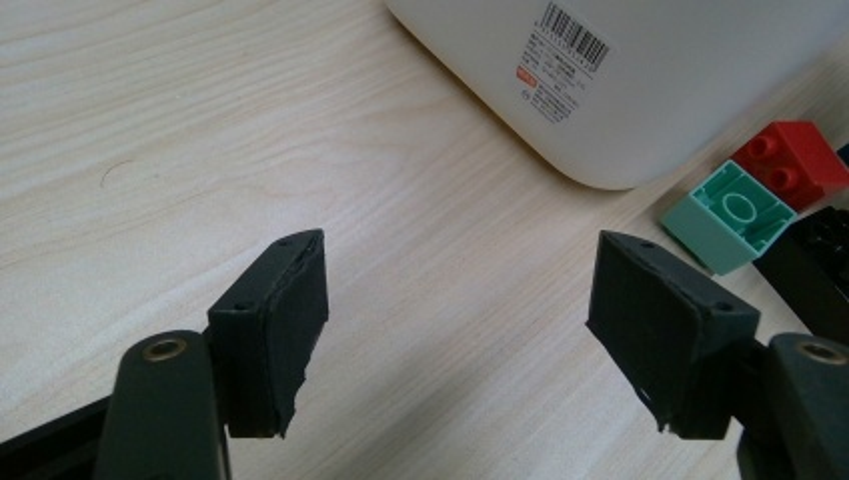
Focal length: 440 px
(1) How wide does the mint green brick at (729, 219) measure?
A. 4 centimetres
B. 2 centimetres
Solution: A
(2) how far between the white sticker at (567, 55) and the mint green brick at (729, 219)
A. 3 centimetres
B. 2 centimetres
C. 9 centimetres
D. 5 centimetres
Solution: C
